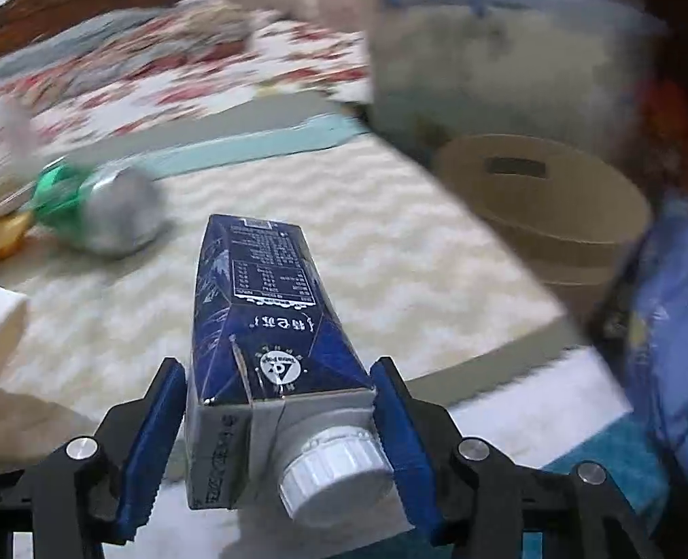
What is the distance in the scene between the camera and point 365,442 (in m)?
0.090

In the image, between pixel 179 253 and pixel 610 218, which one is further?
pixel 610 218

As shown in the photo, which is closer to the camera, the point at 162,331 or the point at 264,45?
the point at 162,331

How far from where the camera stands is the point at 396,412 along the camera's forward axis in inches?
3.61

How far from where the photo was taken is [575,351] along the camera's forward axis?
181mm

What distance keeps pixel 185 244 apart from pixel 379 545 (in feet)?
0.680

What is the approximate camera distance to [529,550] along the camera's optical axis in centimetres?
11.6

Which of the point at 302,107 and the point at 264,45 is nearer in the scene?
the point at 302,107

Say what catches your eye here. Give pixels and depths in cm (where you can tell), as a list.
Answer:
- flowered bedspread (211, 70)
- mattress (379, 255): 24.1 cm
- tan round bin (542, 214): 46.4 cm
- blue lid (572, 1): 34.6 cm
- dark blue milk carton (270, 336): 10.3 cm

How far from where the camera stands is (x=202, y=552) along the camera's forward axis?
119 millimetres

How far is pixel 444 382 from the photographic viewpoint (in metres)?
0.176

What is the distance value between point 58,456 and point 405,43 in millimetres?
656

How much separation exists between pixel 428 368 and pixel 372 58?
2.022 feet

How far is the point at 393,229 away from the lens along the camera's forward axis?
25.9 centimetres

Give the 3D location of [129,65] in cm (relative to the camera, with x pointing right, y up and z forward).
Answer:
(-76.6, 80.0, 126.1)

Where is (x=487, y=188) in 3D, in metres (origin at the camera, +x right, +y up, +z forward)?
(0.170, 0.104, 0.463)

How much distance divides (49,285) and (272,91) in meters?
0.409

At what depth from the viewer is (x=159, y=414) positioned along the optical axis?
3.26 inches
